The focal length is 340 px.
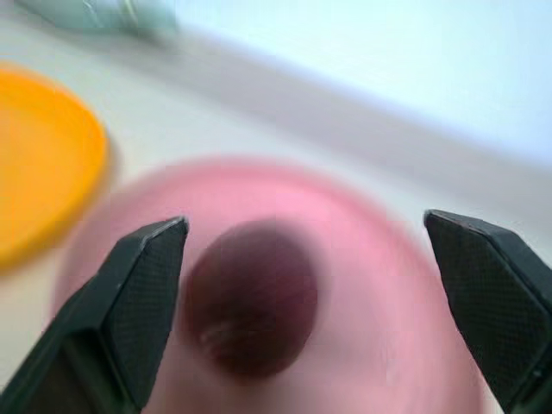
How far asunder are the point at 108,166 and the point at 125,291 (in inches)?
7.27

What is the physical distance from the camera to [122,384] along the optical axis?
0.063 metres

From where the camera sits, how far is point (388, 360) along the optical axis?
17.1cm

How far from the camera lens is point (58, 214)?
0.179 m

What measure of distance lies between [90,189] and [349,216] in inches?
6.70

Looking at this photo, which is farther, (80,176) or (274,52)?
(274,52)

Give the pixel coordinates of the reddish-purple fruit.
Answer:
(250, 297)

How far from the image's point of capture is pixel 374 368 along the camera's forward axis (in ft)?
0.544

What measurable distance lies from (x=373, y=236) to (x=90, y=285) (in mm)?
201

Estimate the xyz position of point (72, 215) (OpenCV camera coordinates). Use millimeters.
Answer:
(-107, 5, 181)

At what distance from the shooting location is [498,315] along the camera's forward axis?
0.069m

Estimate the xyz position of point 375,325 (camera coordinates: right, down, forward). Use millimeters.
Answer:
(56, 65, 184)

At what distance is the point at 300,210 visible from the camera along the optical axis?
237 millimetres

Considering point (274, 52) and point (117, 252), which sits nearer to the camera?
point (117, 252)

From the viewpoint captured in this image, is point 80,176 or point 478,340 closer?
point 478,340

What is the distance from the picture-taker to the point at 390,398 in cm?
15.7

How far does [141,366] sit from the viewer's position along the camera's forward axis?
2.73 inches
